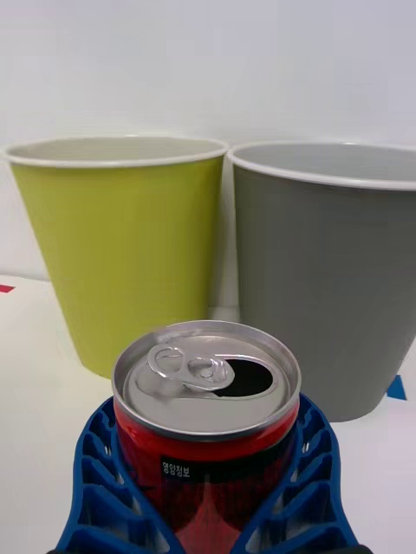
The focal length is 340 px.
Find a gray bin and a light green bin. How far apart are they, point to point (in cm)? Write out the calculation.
Gray bin: at (331, 256), depth ≈ 22.9 cm
Light green bin: at (121, 241), depth ≈ 27.4 cm
Gap across the image ≈ 15.3 cm
Depth gap = 27.4 - 22.9 = 4.5 cm
Straight-line distance = √(gap across the image² + depth gap²) = √(15.3² + 4.5²) = 15.9 cm
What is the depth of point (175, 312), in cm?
33.9
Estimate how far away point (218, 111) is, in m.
0.38
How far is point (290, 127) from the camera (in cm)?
37.3
